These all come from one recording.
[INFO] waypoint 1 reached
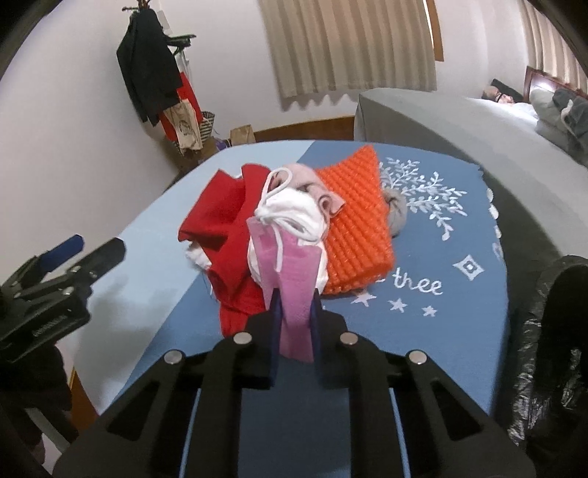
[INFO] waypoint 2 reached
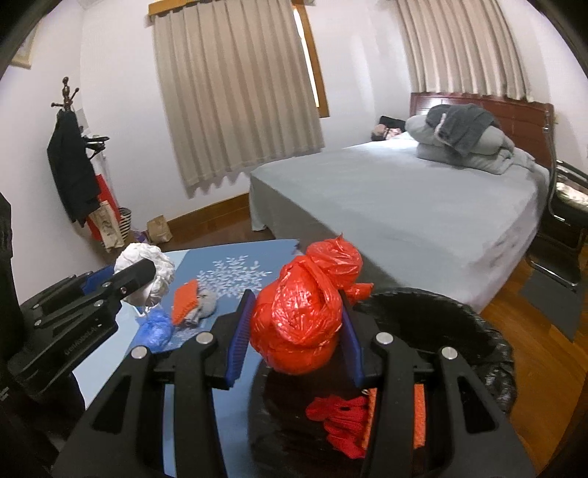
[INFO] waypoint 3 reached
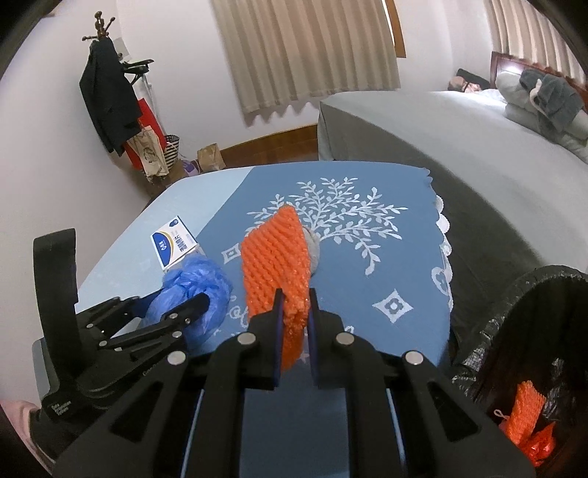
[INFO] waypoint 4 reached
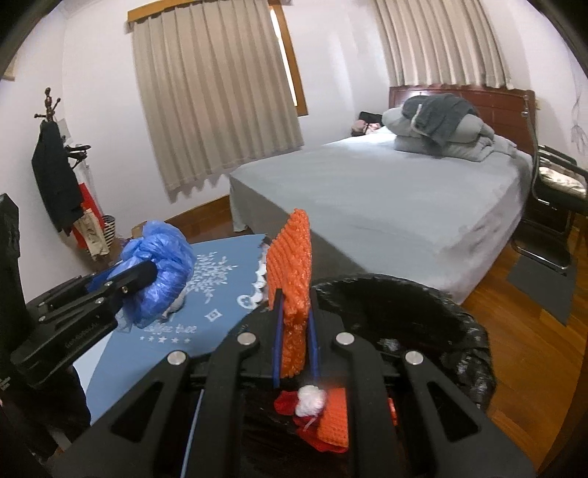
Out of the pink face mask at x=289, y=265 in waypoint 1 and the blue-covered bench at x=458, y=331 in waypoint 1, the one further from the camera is the blue-covered bench.
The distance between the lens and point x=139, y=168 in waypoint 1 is 1122 mm.
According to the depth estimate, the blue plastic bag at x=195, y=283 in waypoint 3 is 196 mm from the camera.
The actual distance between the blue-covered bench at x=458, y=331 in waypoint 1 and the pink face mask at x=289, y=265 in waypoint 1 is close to 141 mm.
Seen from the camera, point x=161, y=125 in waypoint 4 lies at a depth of 1639 mm.
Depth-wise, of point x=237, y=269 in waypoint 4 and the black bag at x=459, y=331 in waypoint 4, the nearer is the black bag at x=459, y=331 in waypoint 4.
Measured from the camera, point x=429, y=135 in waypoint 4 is 1014 mm away.
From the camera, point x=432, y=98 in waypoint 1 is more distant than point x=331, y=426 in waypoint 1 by 859 mm.
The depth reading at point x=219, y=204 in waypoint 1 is 182 mm.
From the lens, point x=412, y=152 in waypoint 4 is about 1276 mm away.
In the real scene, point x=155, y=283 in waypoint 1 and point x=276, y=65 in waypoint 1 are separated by 1990 mm, point to point.
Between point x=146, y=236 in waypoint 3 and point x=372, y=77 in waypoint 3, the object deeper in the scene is point x=372, y=77 in waypoint 3.
